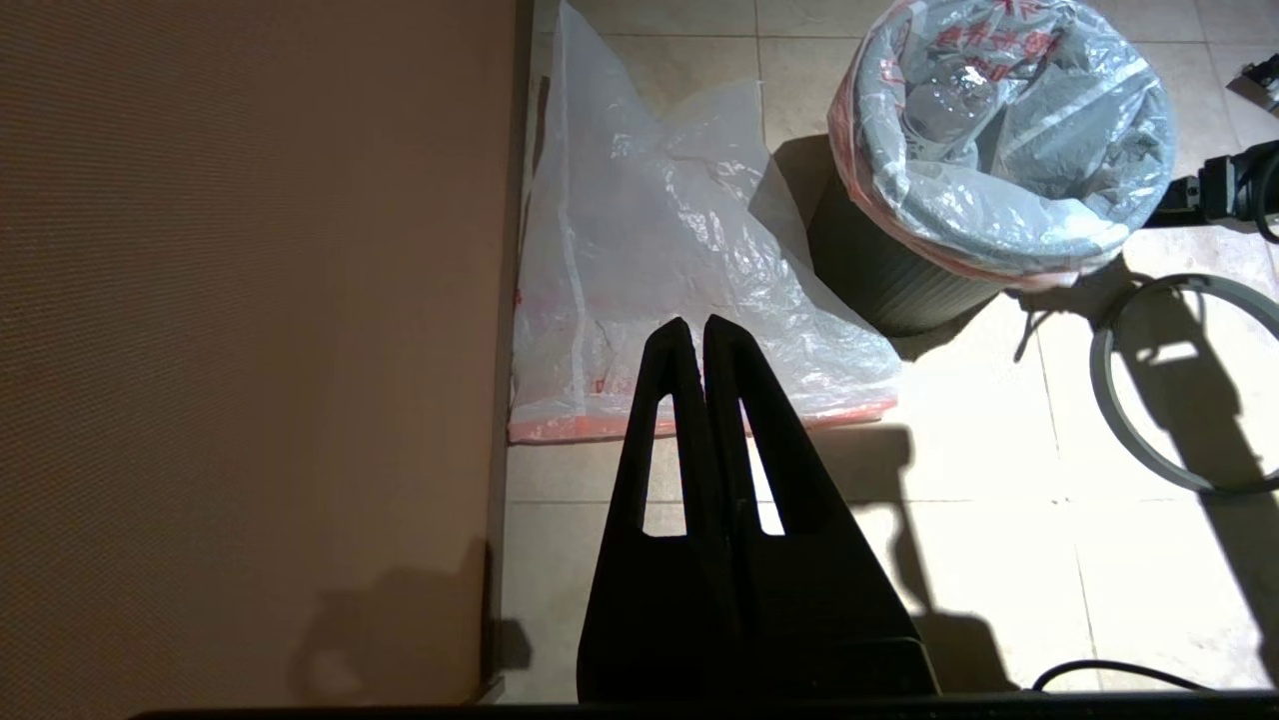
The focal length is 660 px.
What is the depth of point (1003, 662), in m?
0.666
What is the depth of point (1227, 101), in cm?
88.8
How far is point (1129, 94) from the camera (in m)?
0.530
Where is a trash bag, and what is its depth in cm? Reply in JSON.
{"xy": [1001, 116], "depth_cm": 59.7}
